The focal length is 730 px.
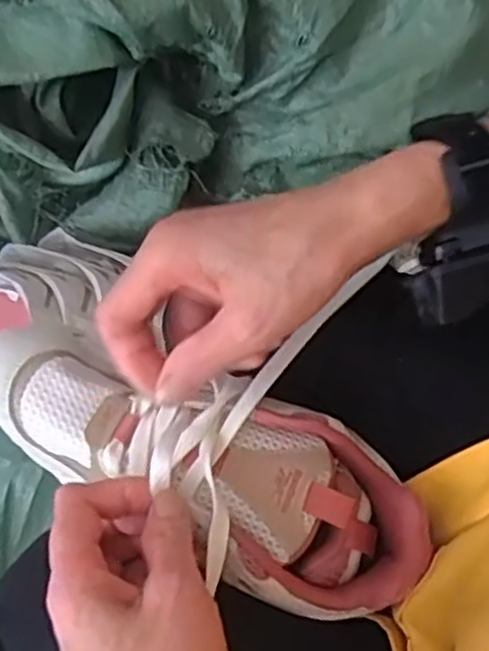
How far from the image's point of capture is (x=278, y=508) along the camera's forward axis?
1.172ft

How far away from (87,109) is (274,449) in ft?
1.874

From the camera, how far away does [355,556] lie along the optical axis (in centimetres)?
37.6

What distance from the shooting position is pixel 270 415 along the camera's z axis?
14.53 inches

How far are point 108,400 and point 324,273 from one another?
0.461ft

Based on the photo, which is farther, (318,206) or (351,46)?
(351,46)

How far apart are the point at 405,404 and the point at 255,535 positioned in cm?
11.1

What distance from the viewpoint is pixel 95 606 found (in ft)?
0.966

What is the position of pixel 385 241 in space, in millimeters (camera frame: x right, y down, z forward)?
(62, -36, 314)

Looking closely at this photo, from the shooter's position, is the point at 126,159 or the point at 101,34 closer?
the point at 101,34

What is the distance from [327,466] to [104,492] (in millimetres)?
110

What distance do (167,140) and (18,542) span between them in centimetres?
44.3

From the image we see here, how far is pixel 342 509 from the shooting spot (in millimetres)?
361

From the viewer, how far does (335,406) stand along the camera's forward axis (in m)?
0.402

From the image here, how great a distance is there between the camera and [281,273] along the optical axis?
0.310 metres

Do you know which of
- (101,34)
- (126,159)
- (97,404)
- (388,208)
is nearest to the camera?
(388,208)

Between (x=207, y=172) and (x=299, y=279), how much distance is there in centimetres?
61.4

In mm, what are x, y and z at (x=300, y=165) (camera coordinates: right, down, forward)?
(65, -184, 843)

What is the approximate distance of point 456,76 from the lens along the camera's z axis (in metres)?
0.767

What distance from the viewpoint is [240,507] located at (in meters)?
0.358

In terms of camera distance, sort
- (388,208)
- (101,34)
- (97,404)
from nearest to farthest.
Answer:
(388,208), (97,404), (101,34)

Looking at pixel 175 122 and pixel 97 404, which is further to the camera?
pixel 175 122

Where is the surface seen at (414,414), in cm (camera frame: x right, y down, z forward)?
(9.4, 4.9, 40.0)
